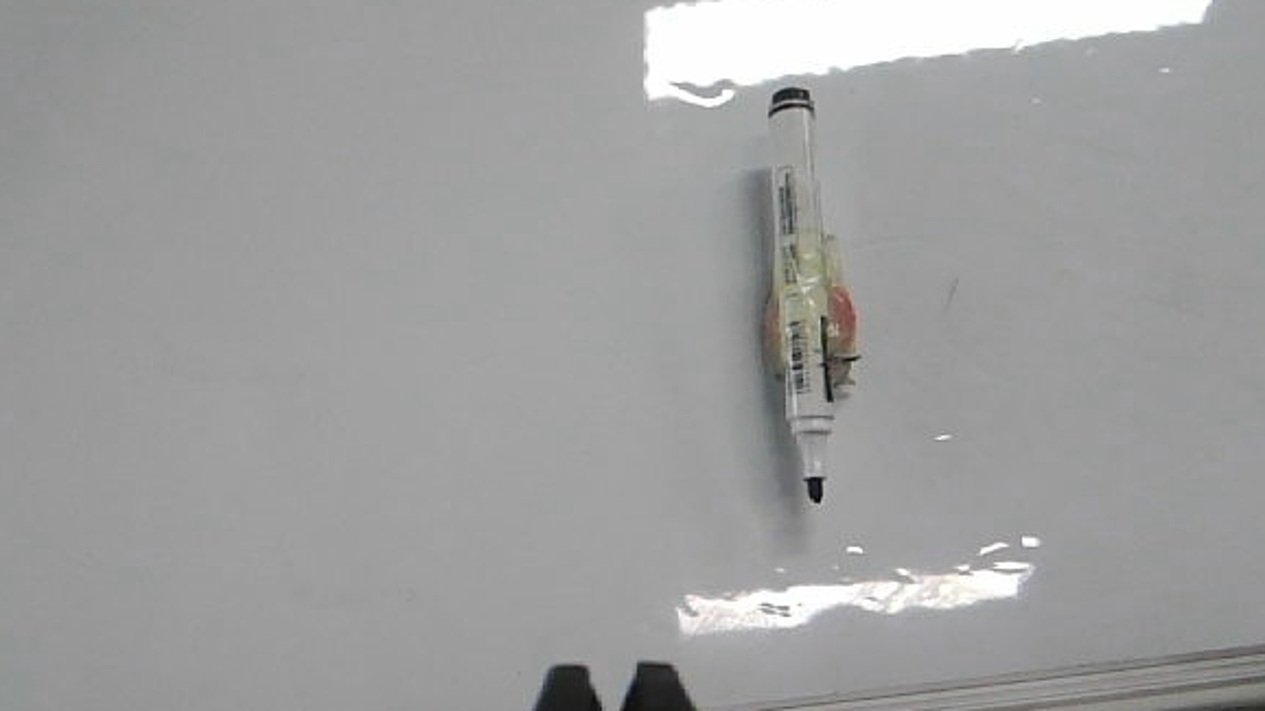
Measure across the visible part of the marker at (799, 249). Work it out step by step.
Real span ≈ 13.5 cm
Edge pixels: (792, 88), (811, 499)
Span in the image = sqrt((811 - 792)^2 + (499 - 88)^2) = 411 px
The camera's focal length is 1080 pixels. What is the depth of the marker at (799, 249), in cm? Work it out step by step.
Distance from the camera = focal length * real span / span in the image = 1080 * 13.5 / 411 = 35.5 cm
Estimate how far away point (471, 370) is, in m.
0.362
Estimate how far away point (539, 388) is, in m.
0.360
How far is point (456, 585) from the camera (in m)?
0.342
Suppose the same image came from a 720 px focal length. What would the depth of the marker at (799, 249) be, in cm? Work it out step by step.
Distance from the camera = focal length * real span / span in the image = 720 * 13.5 / 411 = 23.6 cm
